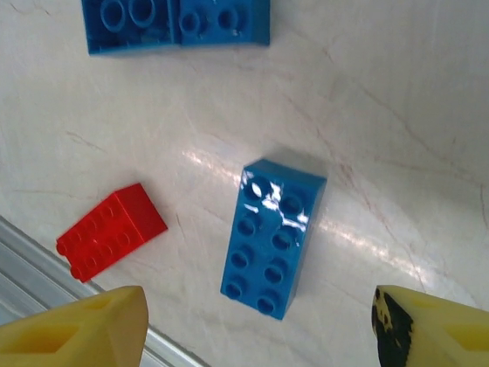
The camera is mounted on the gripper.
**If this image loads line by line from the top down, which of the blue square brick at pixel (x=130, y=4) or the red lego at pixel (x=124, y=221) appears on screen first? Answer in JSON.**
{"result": "the blue square brick"}

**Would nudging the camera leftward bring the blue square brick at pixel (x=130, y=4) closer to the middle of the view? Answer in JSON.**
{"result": "yes"}

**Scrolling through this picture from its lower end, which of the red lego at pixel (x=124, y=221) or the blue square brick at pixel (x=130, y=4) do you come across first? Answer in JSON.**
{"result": "the red lego"}

